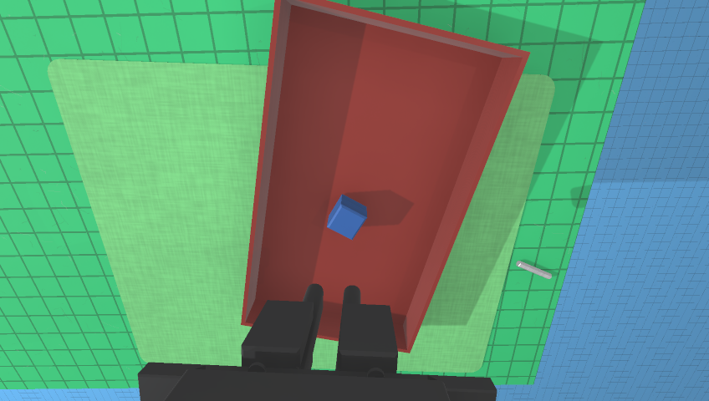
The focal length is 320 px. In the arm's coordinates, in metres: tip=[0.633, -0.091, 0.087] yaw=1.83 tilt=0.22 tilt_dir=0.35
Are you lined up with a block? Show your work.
Block: at (347, 216)
Where the gripper would land: (340, 228)
Offset right in the picture ≈ 0.004 m
Offset up in the picture ≈ 0.009 m
Picture right, in the arm's axes = (cos(yaw), sin(yaw)) = (cos(1.83), sin(1.83)) = (-0.256, 0.967)
Picture up, in the arm's axes = (-sin(yaw), cos(yaw)) = (-0.967, -0.256)
Move = offset right × picture right + offset up × picture up = 0.004 × (-0.256, 0.967) + 0.009 × (-0.967, -0.256) = (-0.010, 0.002) m
Target = tip + move = (0.633, -0.091) + (-0.010, 0.002) = (0.623, -0.089) m
Length of the move = √((-0.010)² + 0.002²) = 0.010 m
Lined up (within 0.02 m)? 0.010 < 0.02, so yes
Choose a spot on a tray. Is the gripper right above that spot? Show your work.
Tray: at (373, 147)
Where the gripper would land: (340, 228)
Offset right in the picture ≈ 0.021 m
Offset up in the picture ≈ 0.052 m
Picture right, in the arm's axes = (cos(yaw), sin(yaw)) = (cos(1.83), sin(1.83)) = (-0.256, 0.967)
Picture up, in the arm's axes = (-sin(yaw), cos(yaw)) = (-0.967, -0.256)
Move = offset right × picture right + offset up × picture up = 0.021 × (-0.256, 0.967) + 0.052 × (-0.967, -0.256) = (-0.056, 0.007) m
Target = tip + move = (0.633, -0.091) + (-0.056, 0.007) = (0.577, -0.084) m
Length of the move = √((-0.056)² + 0.007²) = 0.056 m
Lined up (within 0.02 m)? 0.056 ≥ 0.02, so no
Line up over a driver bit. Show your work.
Driver bit: at (533, 270)
Where the gripper would land: (340, 228)
Offset right in the picture ≈ 0.154 m
Offset up in the picture ≈ -0.043 m
Picture right, in the arm's axes = (cos(yaw), sin(yaw)) = (cos(1.83), sin(1.83)) = (-0.256, 0.967)
Picture up, in the arm's axes = (-sin(yaw), cos(yaw)) = (-0.967, -0.256)
Move = offset right × picture right + offset up × picture up = 0.154 × (-0.256, 0.967) + (-0.043) × (-0.967, -0.256) = (0.002, 0.160) m
Target = tip + move = (0.633, -0.091) + (0.002, 0.160) = (0.635, 0.069) m
Length of the move = √(0.002² + 0.160²) = 0.160 m
Lined up already (within 0.02 m)? 0.160 ≥ 0.02, so no
